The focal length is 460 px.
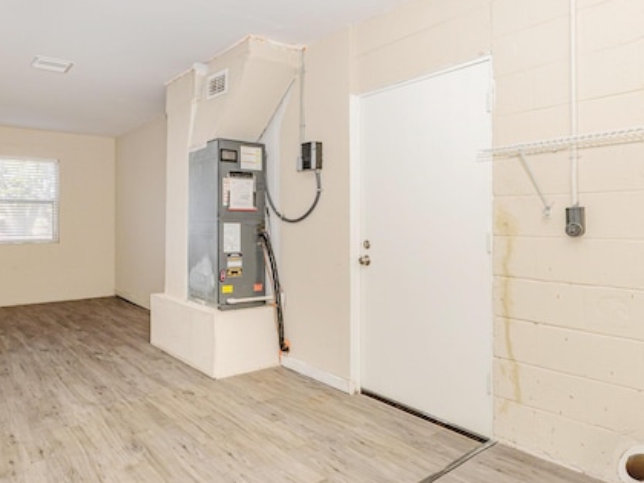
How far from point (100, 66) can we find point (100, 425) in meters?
3.01

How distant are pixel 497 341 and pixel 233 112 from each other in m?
2.49

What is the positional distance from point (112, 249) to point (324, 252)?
4.95m

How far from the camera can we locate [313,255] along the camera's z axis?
3593 millimetres

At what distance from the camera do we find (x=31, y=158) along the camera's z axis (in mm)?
6234

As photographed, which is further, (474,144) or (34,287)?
(34,287)

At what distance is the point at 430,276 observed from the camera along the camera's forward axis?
2963 mm

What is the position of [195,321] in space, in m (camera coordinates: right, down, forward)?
(-1.07, 0.67, 3.78)

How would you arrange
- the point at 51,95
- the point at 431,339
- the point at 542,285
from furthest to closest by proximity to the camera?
1. the point at 51,95
2. the point at 431,339
3. the point at 542,285

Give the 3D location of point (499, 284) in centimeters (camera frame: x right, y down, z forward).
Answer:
(94, 23, 265)

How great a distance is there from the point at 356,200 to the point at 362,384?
4.31 ft

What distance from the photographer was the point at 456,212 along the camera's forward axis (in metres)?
2.83

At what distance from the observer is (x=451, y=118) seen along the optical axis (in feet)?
9.31

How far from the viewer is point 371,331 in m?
3.30

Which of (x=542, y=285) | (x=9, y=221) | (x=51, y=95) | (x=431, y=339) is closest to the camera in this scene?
(x=542, y=285)

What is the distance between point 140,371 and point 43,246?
3987 millimetres

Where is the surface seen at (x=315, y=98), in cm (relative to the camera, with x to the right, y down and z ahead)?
(-7, -110, 356)

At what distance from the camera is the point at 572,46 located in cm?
237

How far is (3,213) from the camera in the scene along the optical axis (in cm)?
605

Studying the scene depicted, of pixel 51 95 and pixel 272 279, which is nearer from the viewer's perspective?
pixel 272 279

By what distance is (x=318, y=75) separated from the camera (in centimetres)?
354

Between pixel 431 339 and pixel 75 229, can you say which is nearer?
pixel 431 339

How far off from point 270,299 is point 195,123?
172 cm
